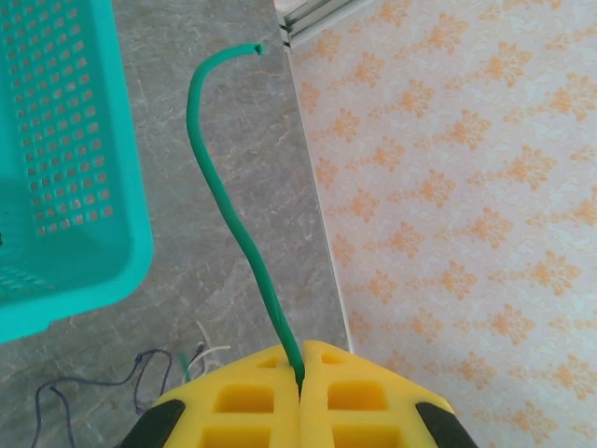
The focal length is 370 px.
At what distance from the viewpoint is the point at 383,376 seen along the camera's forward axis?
0.239 ft

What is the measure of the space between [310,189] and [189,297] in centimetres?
27.1

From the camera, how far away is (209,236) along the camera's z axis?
0.395 metres

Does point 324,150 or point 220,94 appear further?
point 324,150

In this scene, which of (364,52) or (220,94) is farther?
(364,52)

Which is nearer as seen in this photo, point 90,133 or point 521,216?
point 90,133

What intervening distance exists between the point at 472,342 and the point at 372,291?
0.170 metres

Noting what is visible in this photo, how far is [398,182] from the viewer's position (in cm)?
58.9

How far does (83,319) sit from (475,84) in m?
0.545

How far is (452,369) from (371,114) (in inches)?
16.83

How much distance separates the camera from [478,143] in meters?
0.516

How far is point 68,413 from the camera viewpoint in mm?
264

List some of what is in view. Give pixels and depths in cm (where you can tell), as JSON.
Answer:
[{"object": "green cable", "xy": [220, 188]}, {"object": "patterned wall", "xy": [448, 187], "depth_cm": 54.7}]

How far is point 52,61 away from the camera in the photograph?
239mm

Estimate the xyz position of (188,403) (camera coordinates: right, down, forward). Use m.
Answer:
(-0.018, 0.031, 0.064)

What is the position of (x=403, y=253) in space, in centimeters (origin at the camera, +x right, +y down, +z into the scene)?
(17.9, 4.6, 59.8)

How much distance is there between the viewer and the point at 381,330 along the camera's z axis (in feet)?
2.089

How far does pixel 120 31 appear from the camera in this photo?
13.83 inches
